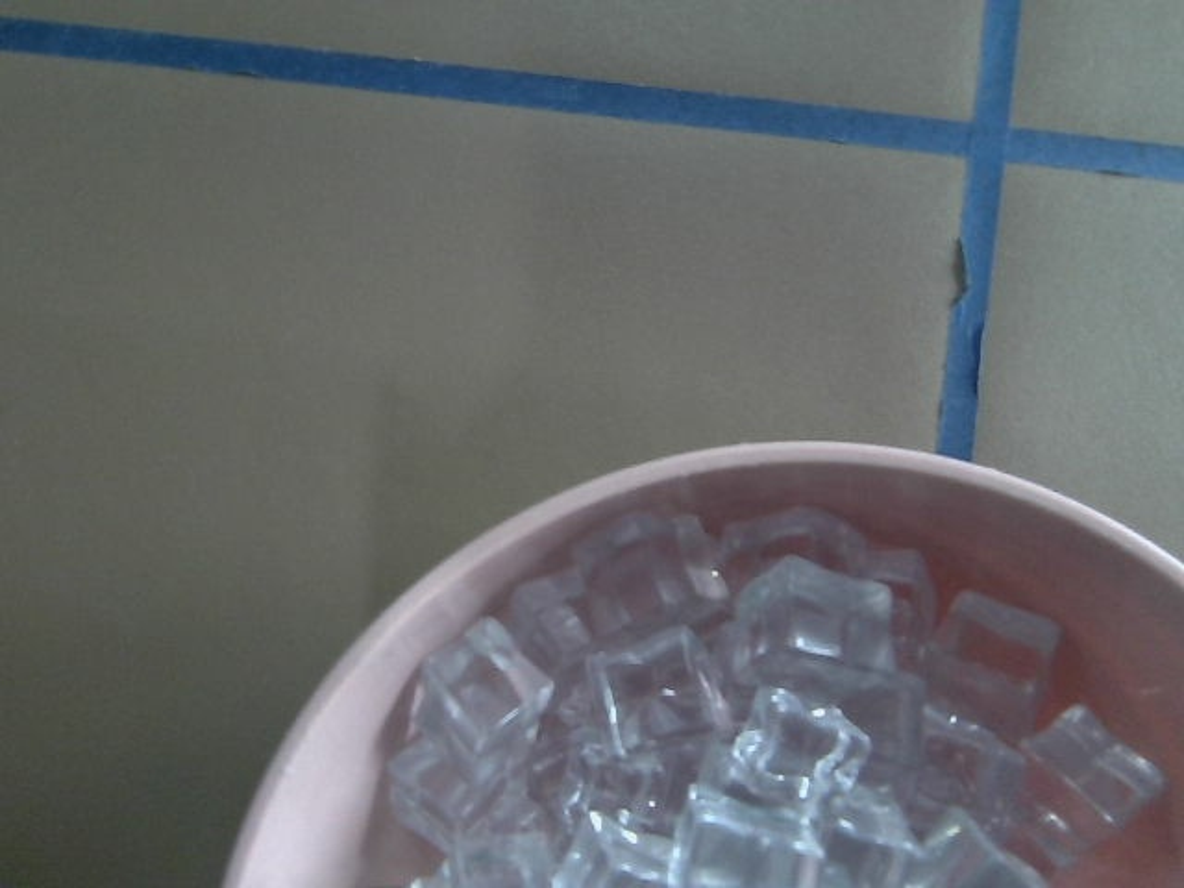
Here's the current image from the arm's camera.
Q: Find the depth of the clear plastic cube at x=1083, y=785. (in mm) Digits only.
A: 184
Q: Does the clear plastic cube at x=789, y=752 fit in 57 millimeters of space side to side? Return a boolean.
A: true
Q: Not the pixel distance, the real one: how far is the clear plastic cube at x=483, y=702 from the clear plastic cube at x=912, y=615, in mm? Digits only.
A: 96
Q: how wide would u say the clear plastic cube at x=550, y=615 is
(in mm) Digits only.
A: 18
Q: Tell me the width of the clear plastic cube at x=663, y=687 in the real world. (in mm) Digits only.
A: 27
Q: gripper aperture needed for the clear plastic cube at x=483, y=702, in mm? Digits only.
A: 25
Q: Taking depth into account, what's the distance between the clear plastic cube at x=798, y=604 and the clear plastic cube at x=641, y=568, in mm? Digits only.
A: 33
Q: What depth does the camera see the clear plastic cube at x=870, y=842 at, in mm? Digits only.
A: 169
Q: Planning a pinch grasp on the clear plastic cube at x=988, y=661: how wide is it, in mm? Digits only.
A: 26
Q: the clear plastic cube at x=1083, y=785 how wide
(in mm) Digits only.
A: 28
